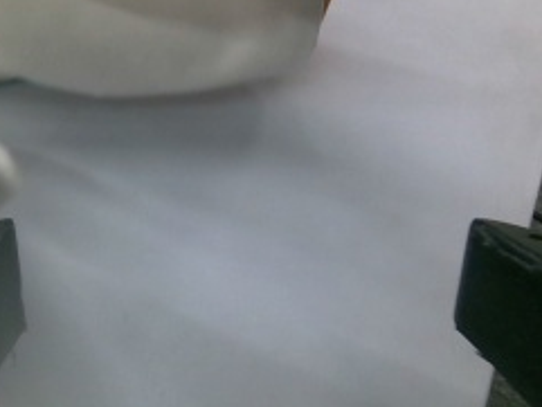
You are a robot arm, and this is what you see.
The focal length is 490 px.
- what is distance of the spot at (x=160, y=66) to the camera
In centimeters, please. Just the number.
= 15.2
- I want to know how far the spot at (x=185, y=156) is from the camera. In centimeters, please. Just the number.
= 15.8
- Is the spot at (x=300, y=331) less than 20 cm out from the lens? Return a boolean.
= true
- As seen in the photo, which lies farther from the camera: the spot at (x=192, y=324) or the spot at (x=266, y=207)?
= spot at (x=266, y=207)
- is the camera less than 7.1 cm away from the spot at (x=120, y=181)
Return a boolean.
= false
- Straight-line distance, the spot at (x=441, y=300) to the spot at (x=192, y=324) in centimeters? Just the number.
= 6.9
